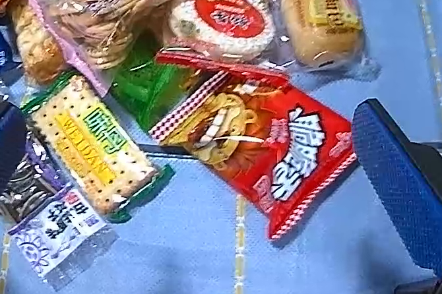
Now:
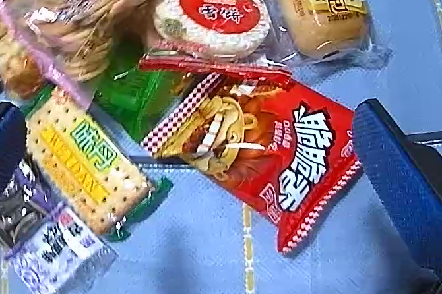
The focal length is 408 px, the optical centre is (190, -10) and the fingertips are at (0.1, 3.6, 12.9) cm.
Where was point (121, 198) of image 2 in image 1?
[126, 181]
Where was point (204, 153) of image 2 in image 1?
[207, 143]
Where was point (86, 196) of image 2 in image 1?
[94, 177]
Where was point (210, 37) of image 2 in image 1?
[220, 38]
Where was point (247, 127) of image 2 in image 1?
[247, 122]
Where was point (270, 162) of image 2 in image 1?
[266, 154]
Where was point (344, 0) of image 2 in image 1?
[341, 16]
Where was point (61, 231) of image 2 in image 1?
[66, 209]
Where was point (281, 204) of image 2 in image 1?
[274, 194]
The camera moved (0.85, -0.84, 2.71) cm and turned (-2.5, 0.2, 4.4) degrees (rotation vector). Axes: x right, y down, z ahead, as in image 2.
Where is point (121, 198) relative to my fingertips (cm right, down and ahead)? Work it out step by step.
Match in image 1: (126, 181)
Lens distortion: too large to triangulate
Depth: about 21.1 cm
Right of the camera: about -4.0 cm
Down from the camera: about 12.0 cm
From the fingertips = (right, down, depth) - fingertips = (-4.0, 12.0, 21.1) - (0.1, 3.6, 12.9) = (-4.1, 8.4, 8.2) cm
Is that point where the fingertips would close? no
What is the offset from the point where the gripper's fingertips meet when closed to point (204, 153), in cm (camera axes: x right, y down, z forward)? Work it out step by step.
Match in image 1: (207, 143)
Lens distortion: significant, but it mostly cancels in the depth
Without the rotation = (207, 143) rotated by (2.5, -0.2, -4.4) degrees = (216, 121)
Shift in y = 121 - 153 = -32 px
Pixels from centre = 121 - (-10) = 131 px
Depth = (focal length * move down - pixels from centre * move ahead) / shift = (408 * (-0.84) - 131 * 2.71) / (-32) = (-342.72 - 355.01) / (-32) = -697.73 / (-32) = 21.8 cm
Right of the camera: about 0.8 cm
Down from the camera: about 9.2 cm
From the fingertips = (right, down, depth) - fingertips = (0.8, 9.2, 21.8) - (0.1, 3.6, 12.9) = (0.7, 5.6, 8.9) cm
Is that point where the fingertips would close? no
